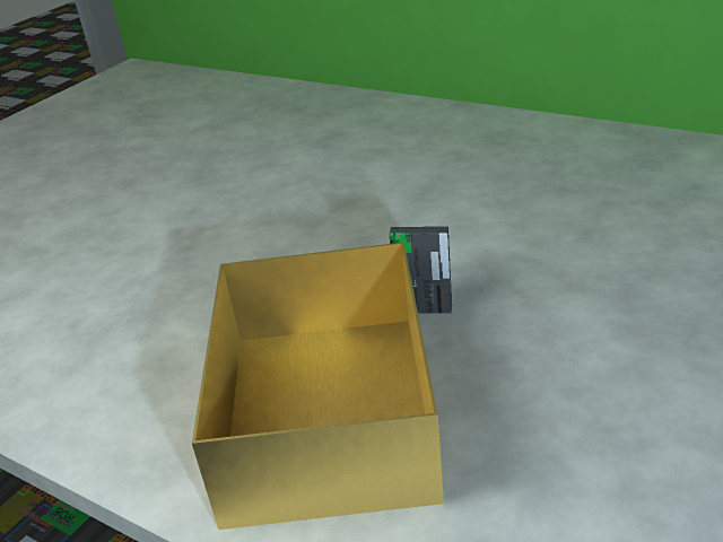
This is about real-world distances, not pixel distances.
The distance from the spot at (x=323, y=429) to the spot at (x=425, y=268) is 10.7 inches.
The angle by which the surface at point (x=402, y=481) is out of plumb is 0°.
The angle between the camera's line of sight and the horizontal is 34°.
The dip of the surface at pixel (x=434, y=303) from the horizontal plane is 90°.
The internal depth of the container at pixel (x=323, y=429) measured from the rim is 3.7 inches.
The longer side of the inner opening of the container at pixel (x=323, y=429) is 9.2 inches.
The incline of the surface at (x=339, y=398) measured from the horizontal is 0°.
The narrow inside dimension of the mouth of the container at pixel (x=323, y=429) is 6.9 inches.
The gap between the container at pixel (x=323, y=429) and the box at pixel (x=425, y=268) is 0.5 inches.
